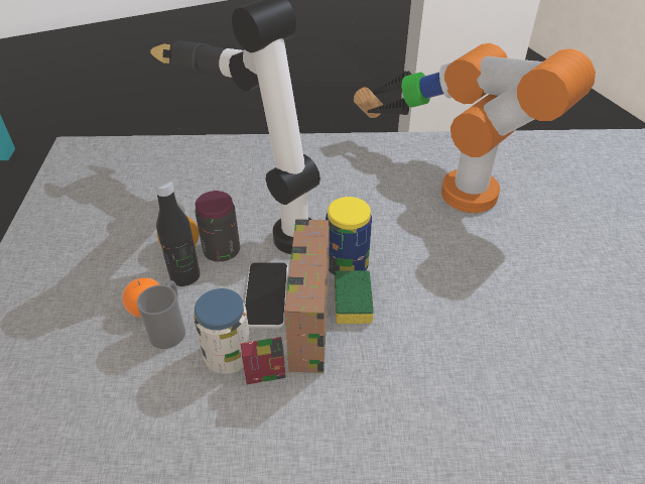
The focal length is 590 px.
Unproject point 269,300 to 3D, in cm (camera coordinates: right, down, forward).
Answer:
(-10.0, 11.1, 111.1)

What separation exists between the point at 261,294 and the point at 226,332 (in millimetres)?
204

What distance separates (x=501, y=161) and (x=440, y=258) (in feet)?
1.268

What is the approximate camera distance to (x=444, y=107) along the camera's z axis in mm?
2362

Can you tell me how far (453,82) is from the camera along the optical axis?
1254mm

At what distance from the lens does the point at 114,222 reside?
1.285m

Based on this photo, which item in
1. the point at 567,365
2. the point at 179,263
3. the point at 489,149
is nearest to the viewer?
the point at 567,365

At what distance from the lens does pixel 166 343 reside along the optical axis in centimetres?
103.3

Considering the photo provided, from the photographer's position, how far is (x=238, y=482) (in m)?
0.869

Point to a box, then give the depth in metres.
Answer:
[263, 360], 0.951 metres

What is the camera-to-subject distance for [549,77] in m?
1.009

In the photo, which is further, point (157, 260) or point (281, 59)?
point (157, 260)

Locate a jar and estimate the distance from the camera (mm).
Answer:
(222, 329), 921 mm

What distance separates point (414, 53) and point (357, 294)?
1.467m

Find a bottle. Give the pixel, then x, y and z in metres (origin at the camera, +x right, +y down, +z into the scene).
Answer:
(175, 237), at (-0.264, -0.008, 1.061)

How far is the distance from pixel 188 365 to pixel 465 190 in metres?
0.696

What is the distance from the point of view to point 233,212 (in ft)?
3.729

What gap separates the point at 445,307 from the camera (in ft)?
3.645

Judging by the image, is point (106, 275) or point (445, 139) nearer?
point (106, 275)

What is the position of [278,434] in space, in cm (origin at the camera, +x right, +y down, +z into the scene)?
(-6.9, 30.2, 92.5)
